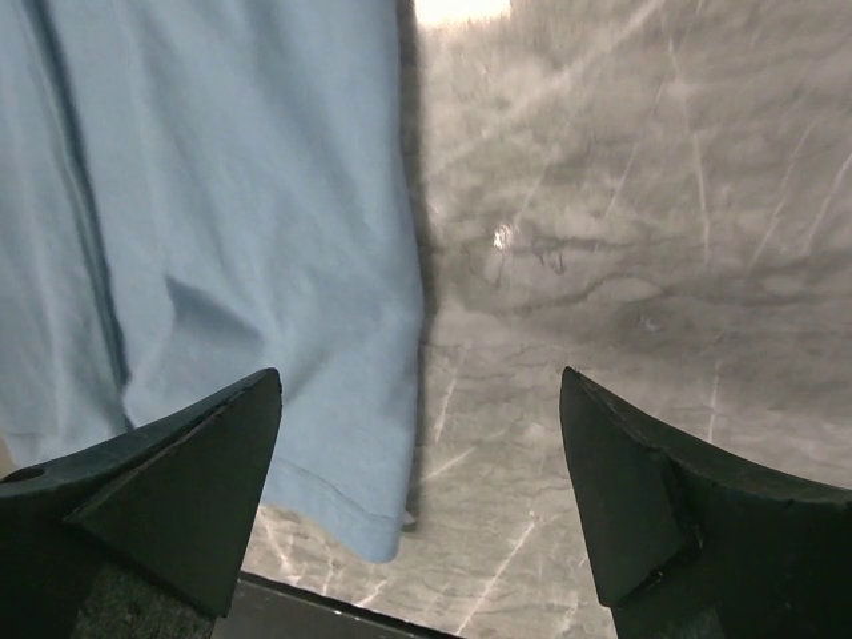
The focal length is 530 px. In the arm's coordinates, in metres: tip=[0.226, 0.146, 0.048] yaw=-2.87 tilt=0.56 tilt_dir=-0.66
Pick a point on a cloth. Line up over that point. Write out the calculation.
Cloth: pixel (208, 226)
Spot straight below the gripper: (461, 326)
Offset right in the image ≈ -0.100 m
Offset up in the image ≈ 0.027 m
Image right, in the arm's axes = (cos(yaw), sin(yaw)) = (cos(-2.87), sin(-2.87)) = (-0.963, -0.268)
Image up, in the arm's axes = (-sin(yaw), cos(yaw)) = (0.268, -0.963)
Move = offset right × image right + offset up × image up = -0.100 × (-0.963, -0.268) + 0.027 × (0.268, -0.963) = (0.104, 0.001) m
New position = tip + move = (0.226, 0.146) + (0.104, 0.001) = (0.330, 0.147) m
Distance to move = √(0.104² + 0.001²) = 0.104 m
Lined up before the move (within 0.02 m)? 0.104 ≥ 0.02, so no
